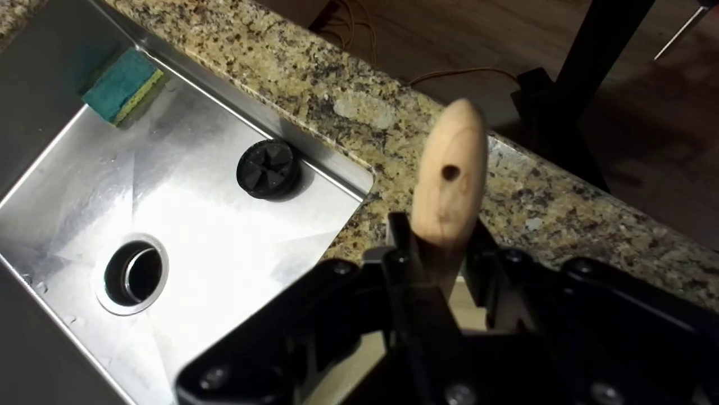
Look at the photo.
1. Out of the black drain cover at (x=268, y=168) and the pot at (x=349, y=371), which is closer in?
pot
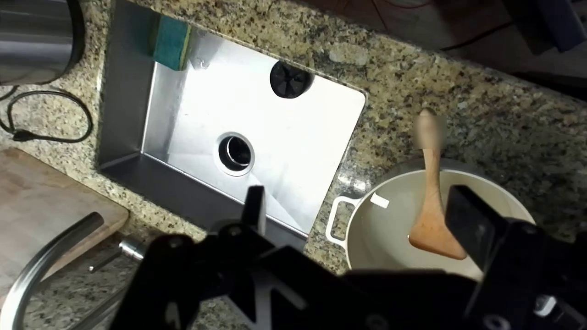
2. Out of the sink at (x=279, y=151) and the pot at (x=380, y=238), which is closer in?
pot
